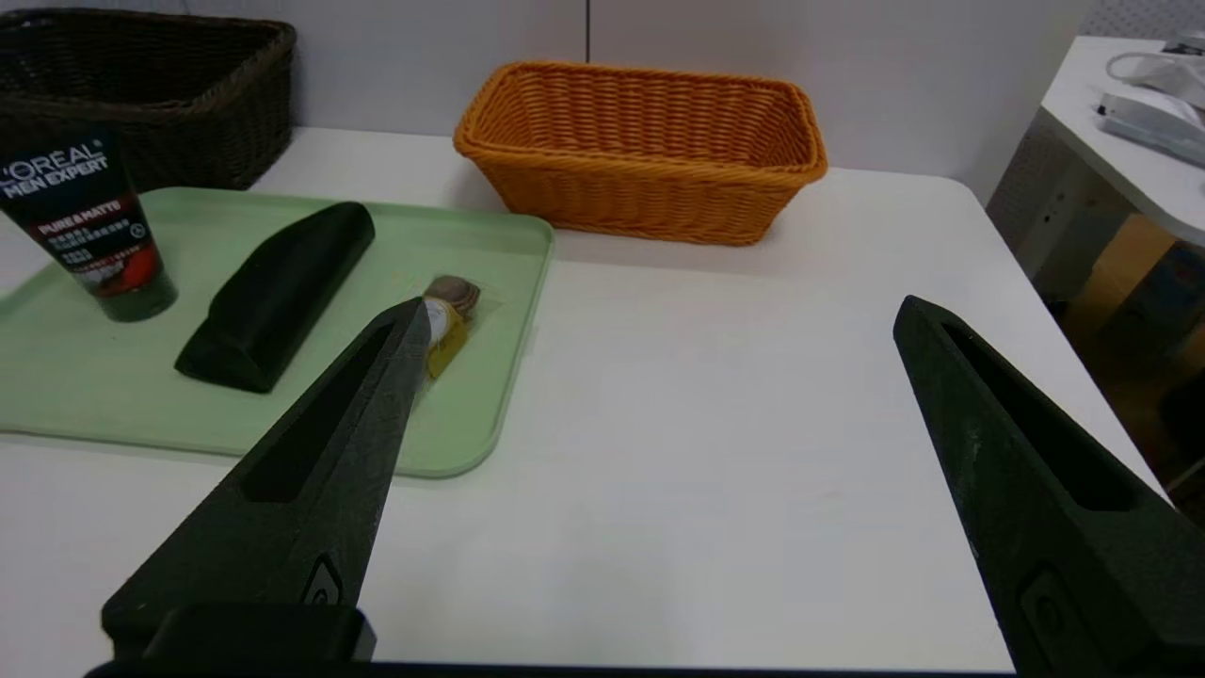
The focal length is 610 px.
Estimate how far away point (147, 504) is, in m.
0.34
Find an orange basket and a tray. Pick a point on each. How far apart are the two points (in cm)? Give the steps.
Orange basket: pixel (575, 121), depth ≈ 61.7 cm
Tray: pixel (94, 387), depth ≈ 39.2 cm
Offset in the image plane ≈ 39.3 cm
Depth offset = 61.7 − 39.2 = 22.5 cm
Total distance = √(offset in the image plane² + depth offset²) = √(39.3² + 22.5²) = 45.3 cm
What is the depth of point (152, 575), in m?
0.06
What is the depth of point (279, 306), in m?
0.41
